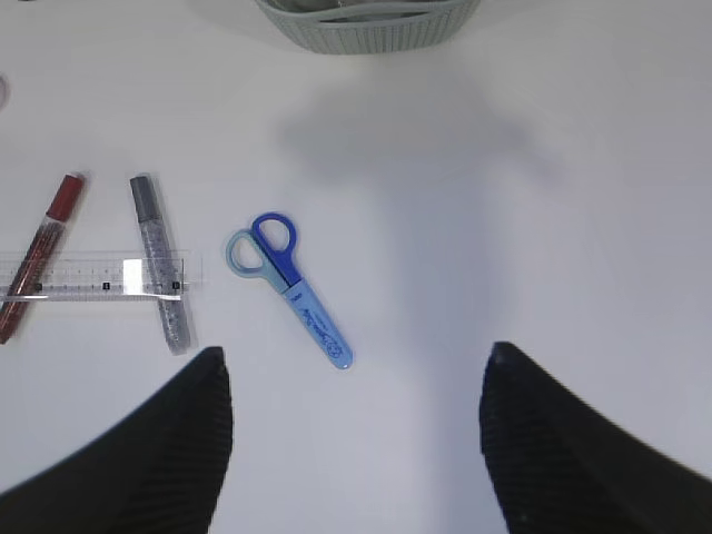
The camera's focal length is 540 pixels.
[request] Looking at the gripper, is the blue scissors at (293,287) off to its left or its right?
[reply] left
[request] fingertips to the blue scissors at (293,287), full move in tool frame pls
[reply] left: 3.8 cm, down: 11.2 cm and forward: 23.8 cm
